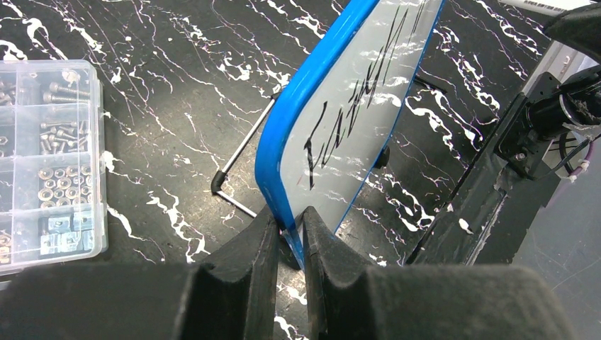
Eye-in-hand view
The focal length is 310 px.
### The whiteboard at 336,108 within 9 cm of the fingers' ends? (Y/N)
Y

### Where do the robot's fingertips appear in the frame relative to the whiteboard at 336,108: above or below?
below

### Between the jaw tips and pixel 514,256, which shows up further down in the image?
pixel 514,256

